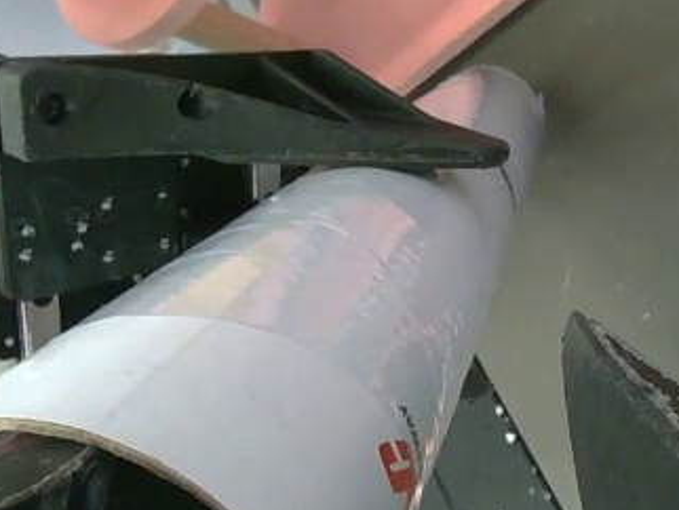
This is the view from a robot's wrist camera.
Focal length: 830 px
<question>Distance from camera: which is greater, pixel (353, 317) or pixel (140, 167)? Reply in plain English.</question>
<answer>Pixel (140, 167) lies farther out.</answer>
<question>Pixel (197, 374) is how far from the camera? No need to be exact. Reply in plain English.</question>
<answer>About 4 in.</answer>
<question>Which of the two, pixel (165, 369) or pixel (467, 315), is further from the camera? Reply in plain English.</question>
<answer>Pixel (467, 315) is further.</answer>
